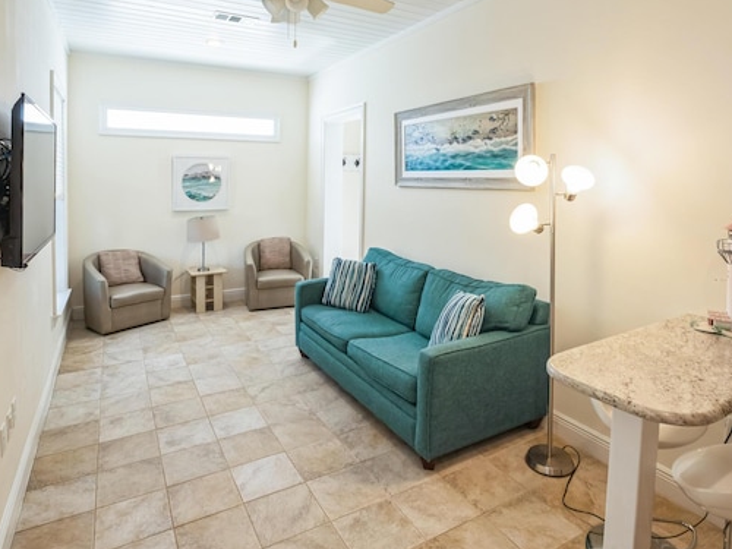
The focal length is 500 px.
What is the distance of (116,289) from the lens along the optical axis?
507 centimetres

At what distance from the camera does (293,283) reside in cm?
587

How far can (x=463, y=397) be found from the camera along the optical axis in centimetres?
261

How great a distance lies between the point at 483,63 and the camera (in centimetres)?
335

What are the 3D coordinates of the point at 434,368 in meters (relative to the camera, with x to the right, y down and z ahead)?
(0.34, 0.47, 2.49)

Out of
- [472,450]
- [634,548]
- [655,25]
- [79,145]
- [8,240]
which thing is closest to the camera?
[634,548]

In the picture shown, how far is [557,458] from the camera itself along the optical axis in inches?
106

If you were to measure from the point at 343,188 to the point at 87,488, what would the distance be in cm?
430

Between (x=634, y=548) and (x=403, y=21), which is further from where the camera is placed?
(x=403, y=21)

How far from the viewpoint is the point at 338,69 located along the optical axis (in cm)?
537

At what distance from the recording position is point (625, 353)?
1.69 meters

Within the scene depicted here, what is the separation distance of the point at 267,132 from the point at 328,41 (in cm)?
187

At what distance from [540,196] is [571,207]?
9.2 inches

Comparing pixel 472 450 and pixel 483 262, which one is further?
pixel 483 262

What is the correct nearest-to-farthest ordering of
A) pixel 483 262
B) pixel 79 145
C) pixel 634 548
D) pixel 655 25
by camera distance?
pixel 634 548, pixel 655 25, pixel 483 262, pixel 79 145

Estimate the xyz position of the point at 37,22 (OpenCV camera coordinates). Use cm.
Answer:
(-199, -153, 309)

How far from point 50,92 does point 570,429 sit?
4183mm

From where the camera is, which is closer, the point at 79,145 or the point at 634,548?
the point at 634,548

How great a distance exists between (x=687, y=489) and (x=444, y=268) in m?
2.52

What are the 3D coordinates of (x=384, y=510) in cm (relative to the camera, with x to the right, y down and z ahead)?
(9, 110, 230)

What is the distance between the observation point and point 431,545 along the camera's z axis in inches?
81.8

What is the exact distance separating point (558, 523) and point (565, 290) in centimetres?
126

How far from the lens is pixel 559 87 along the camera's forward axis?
2812 mm
